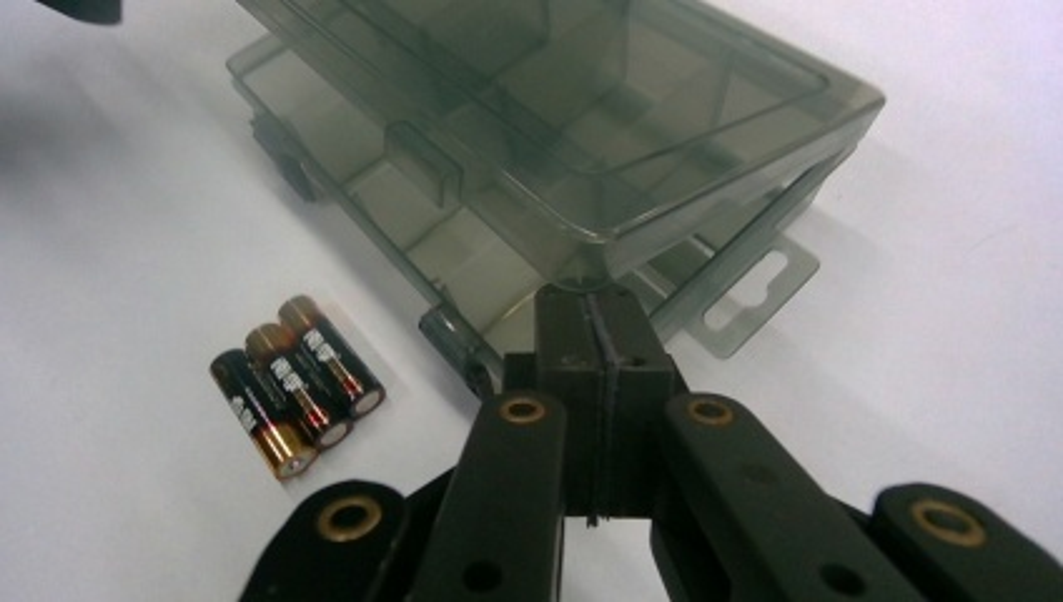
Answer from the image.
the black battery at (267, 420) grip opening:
1.4 cm.
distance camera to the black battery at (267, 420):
17.3 cm.
